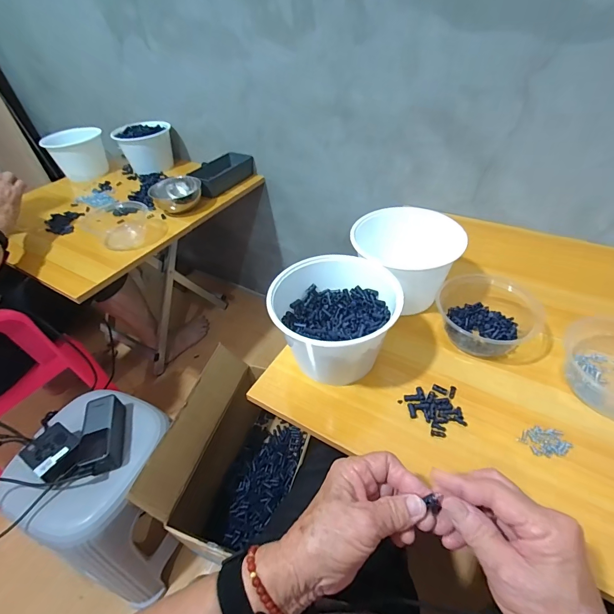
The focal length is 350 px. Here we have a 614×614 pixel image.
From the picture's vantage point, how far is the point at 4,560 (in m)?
0.833

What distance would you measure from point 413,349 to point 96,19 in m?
1.331

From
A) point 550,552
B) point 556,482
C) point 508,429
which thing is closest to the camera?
point 550,552

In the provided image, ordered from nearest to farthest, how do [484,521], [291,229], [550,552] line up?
1. [550,552]
2. [484,521]
3. [291,229]

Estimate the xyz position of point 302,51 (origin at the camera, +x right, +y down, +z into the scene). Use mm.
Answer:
(-9, -538, 738)

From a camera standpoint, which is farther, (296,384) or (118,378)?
(118,378)

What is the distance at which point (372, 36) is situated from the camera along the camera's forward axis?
66.2 centimetres

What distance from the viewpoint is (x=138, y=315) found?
1059 mm

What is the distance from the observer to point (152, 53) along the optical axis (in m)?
0.965

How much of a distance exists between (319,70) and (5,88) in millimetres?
1448

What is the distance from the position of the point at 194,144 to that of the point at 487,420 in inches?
42.11

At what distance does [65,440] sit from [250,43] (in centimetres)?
89.1

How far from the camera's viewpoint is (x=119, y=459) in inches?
25.25

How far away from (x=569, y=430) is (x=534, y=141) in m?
0.502

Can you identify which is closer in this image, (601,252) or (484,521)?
(484,521)

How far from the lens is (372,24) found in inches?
25.51

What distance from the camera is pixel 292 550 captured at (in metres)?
0.271

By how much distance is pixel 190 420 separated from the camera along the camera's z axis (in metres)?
0.706

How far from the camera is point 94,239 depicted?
2.810ft

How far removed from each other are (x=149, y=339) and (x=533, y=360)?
1.040m

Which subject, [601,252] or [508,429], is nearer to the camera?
[508,429]

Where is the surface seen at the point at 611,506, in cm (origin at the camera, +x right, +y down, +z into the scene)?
(30.8, 20.2, 35.5)

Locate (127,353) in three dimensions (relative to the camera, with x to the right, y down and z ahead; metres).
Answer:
(-0.630, 0.164, 1.232)
